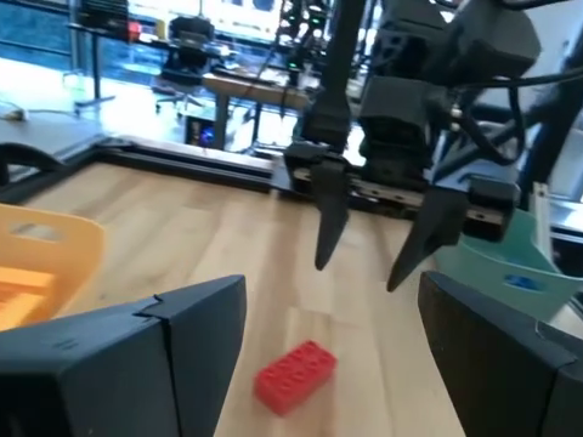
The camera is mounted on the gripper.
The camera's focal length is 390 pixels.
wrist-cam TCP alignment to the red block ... Left 1 centimeter; down 16 centimeters.
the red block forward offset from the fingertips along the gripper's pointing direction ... 15 centimeters.
